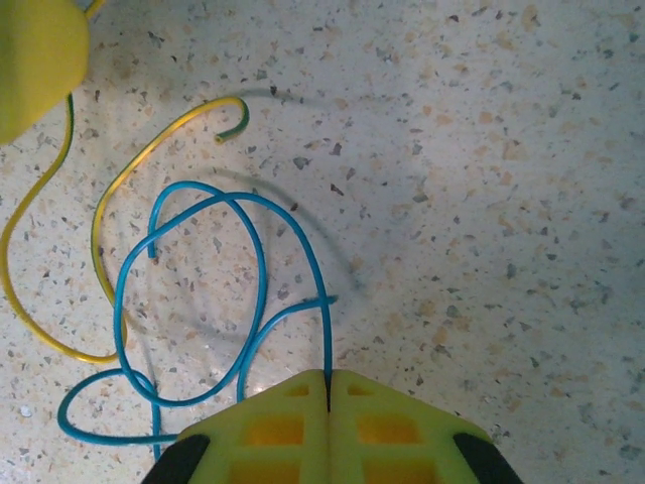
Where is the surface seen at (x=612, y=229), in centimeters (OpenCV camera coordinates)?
(6.1, -0.4, 8.2)

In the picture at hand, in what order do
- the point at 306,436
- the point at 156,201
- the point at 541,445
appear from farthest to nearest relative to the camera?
the point at 156,201
the point at 541,445
the point at 306,436

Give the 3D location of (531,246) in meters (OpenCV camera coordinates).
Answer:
(0.046, 0.000, 0.087)

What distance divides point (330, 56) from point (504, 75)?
4.2 centimetres

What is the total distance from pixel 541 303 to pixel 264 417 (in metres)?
0.06

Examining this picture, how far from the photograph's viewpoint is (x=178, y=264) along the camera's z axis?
11.2cm

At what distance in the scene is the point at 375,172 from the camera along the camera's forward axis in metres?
0.10

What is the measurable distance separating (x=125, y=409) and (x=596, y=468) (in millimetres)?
123

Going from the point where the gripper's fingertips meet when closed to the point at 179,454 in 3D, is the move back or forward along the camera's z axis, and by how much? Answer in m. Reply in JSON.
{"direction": "back", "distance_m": 0.034}

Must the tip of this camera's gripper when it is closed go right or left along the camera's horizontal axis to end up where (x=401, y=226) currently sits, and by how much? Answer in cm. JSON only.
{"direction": "right", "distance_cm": 1.7}

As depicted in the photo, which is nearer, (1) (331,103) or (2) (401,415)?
(2) (401,415)

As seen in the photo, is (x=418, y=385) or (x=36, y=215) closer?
(x=418, y=385)

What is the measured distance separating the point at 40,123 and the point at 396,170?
11.7 centimetres

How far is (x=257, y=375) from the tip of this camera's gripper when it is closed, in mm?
23

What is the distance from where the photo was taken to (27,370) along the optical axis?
0.13m

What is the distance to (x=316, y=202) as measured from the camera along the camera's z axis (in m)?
0.10

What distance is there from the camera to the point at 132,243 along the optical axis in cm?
11.7

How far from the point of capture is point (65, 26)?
78 millimetres

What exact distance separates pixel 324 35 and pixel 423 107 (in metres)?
0.03

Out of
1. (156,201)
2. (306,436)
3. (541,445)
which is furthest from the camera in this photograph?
(156,201)

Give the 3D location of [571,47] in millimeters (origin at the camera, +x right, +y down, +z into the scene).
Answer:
(54, -43, 84)

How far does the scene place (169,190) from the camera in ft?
0.36

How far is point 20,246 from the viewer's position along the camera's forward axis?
13.0cm

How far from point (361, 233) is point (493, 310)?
0.04 m

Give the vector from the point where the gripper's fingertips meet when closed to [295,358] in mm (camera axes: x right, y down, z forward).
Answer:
(-9, -5, 10)

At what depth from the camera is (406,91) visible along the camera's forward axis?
9.4cm
